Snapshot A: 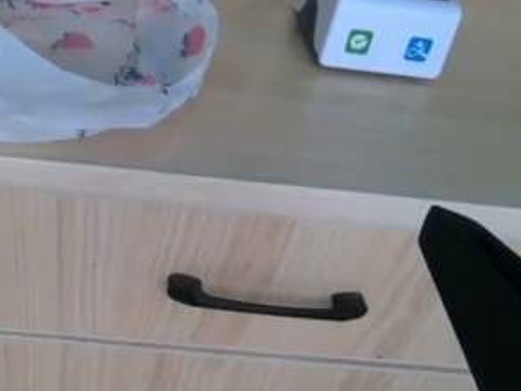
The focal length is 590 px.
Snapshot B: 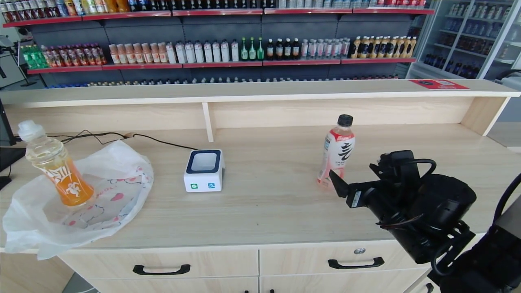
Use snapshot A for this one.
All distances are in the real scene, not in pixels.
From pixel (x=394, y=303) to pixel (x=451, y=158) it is 4in.
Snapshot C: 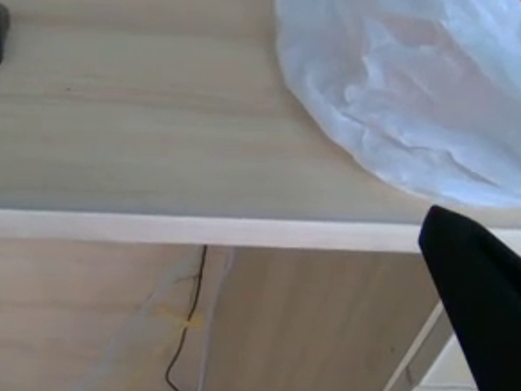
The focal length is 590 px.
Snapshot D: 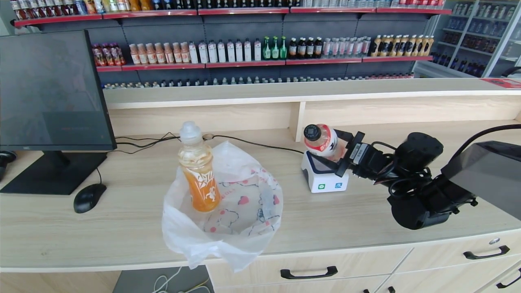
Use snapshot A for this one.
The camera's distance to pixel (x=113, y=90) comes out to 12in.
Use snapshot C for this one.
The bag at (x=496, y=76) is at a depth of 12in.
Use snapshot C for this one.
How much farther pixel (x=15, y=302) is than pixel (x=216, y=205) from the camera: 26in.
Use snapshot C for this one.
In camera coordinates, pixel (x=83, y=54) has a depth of 16in.
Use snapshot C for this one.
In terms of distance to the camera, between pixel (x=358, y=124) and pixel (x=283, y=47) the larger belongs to pixel (x=283, y=47).
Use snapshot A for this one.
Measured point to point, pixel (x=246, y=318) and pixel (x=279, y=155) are 5in apart.
